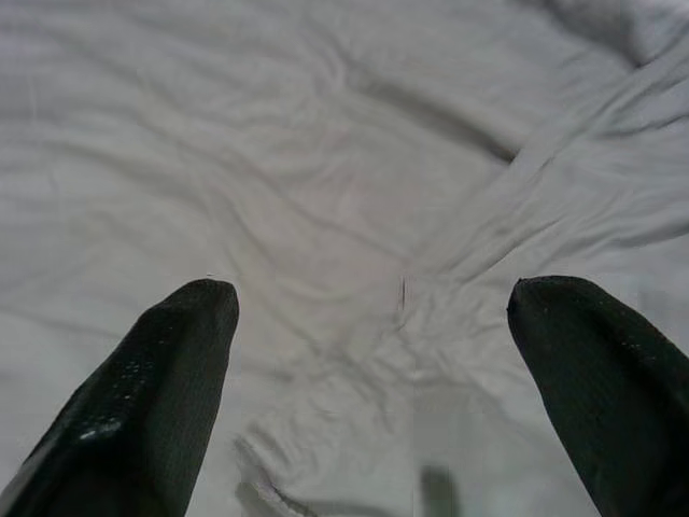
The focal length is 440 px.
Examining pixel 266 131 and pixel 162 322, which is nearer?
pixel 162 322

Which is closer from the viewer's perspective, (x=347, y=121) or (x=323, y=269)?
(x=323, y=269)

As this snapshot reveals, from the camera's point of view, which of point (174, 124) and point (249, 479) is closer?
point (249, 479)

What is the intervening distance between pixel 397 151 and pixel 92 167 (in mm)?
253

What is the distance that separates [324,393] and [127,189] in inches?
9.44

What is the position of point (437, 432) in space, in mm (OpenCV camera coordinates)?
(40, 77, 193)

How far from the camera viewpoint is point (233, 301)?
10.4 centimetres

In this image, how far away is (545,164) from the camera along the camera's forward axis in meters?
0.303

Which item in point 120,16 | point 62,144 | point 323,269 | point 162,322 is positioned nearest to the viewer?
point 162,322

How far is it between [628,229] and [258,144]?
11.03 inches

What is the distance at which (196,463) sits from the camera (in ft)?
0.255

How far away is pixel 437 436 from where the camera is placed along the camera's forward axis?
0.191 meters

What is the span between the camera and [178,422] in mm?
66

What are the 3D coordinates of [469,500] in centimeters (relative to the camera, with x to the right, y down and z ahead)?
(4.8, 9.6, 17.2)

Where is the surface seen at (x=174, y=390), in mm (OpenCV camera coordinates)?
(-26, 20, 65)

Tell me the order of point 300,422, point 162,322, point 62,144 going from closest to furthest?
point 162,322
point 300,422
point 62,144

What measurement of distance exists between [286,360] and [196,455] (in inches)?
7.36

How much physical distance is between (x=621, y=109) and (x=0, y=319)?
0.463 meters

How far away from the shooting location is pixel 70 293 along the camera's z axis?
291 millimetres

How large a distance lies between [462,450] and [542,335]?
0.118m

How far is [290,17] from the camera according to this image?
478mm

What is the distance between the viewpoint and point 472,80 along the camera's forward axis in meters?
0.391

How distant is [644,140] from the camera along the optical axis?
31.0 centimetres
